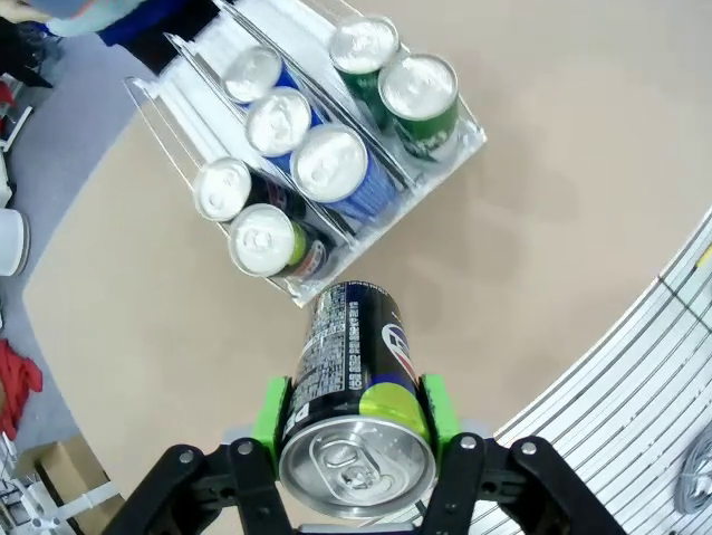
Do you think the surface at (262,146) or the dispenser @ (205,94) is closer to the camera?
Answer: surface at (262,146)
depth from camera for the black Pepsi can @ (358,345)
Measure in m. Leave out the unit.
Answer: 0.143
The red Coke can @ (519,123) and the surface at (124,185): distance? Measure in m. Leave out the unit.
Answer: Not in frame
